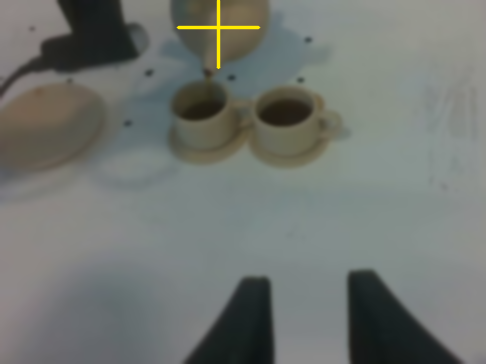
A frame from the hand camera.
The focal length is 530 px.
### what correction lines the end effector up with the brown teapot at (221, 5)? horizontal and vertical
I'd say 5 cm left and 3 cm up.

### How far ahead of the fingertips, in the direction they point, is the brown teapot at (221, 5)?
About 31 cm.

